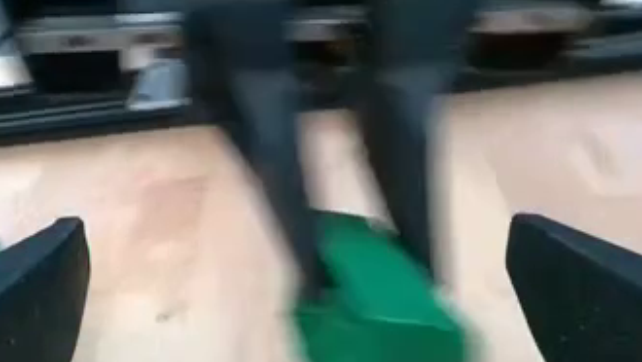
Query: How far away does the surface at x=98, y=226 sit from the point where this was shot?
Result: I'd say 41.1 cm.
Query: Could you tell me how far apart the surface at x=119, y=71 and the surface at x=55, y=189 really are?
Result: Around 30.6 cm, point to point.
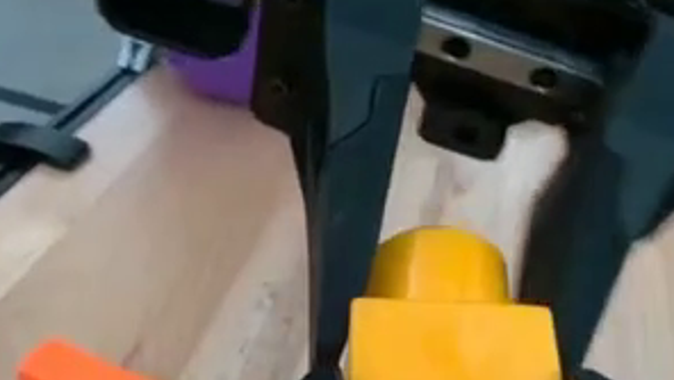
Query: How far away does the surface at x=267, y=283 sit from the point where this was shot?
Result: I'd say 37.1 cm.
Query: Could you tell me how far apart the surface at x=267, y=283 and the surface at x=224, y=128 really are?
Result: Around 15.0 cm, point to point.
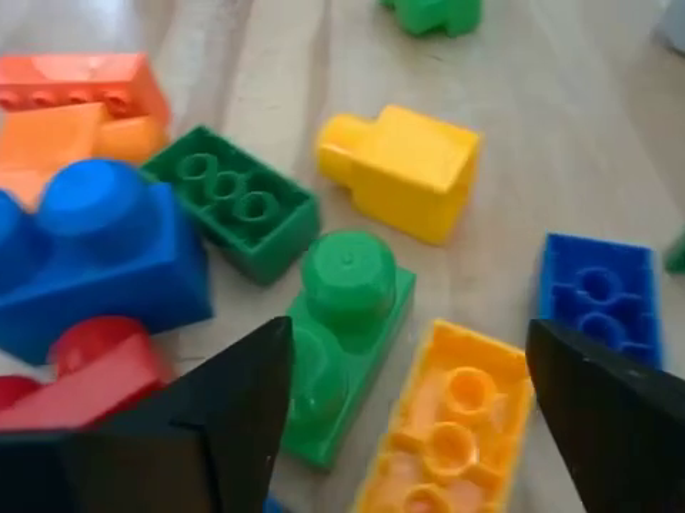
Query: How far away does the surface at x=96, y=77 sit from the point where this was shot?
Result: I'd say 19.0 cm.
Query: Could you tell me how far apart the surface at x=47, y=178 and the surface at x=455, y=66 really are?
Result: Around 18.1 cm, point to point.
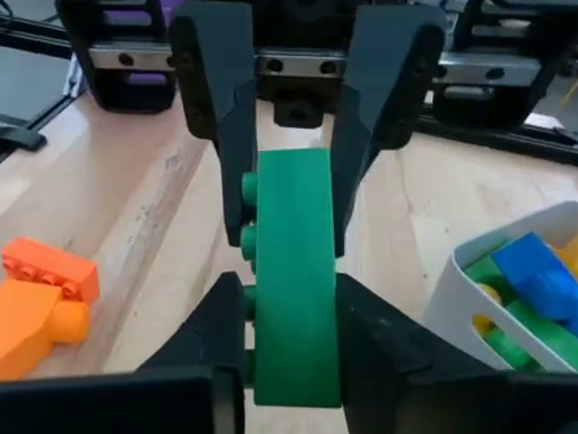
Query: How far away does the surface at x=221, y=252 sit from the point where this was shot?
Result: I'd say 35.4 cm.
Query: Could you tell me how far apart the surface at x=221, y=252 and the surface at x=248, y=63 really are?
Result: Around 24.2 cm, point to point.
